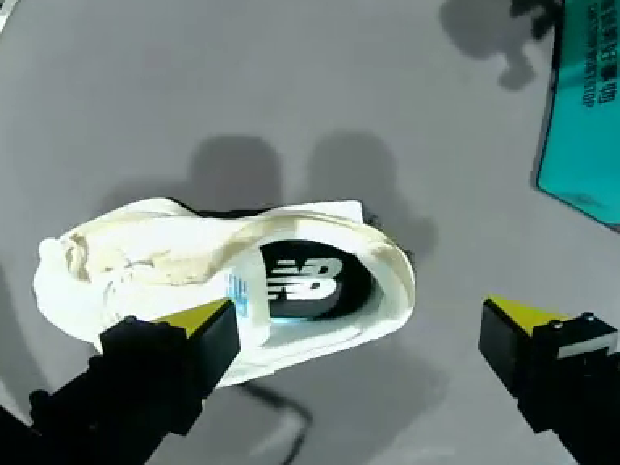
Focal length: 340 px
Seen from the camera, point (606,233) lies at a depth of 305 millimetres.
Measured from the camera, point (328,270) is 234 millimetres away.
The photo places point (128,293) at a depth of 197 millimetres.
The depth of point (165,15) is 240 millimetres.
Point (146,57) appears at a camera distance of 244 millimetres.
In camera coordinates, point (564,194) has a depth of 266 millimetres.
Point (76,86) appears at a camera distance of 241 millimetres.
